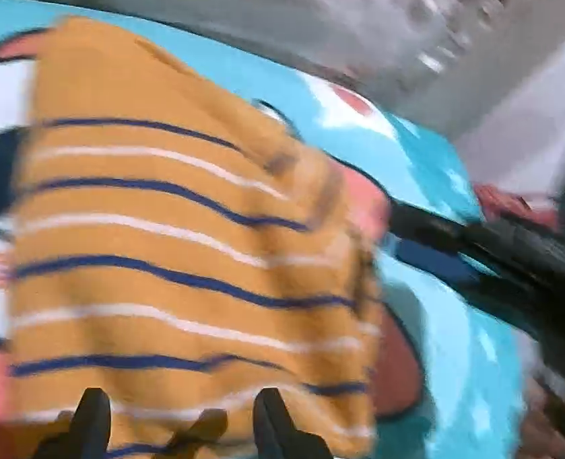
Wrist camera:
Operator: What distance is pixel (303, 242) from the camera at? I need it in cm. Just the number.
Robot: 22.7
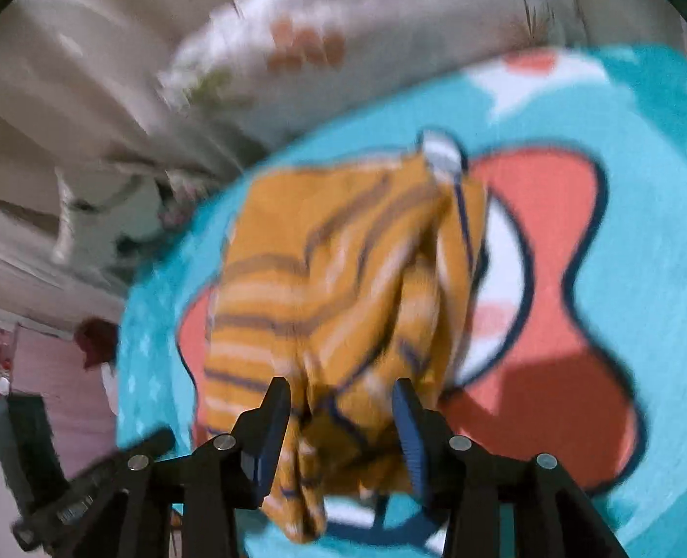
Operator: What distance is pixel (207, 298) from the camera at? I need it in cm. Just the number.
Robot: 38.1
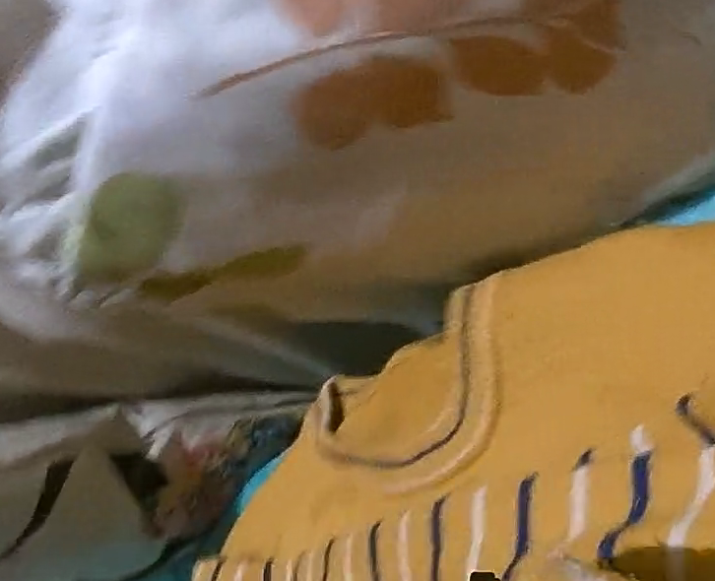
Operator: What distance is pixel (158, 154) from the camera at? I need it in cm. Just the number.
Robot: 15.3
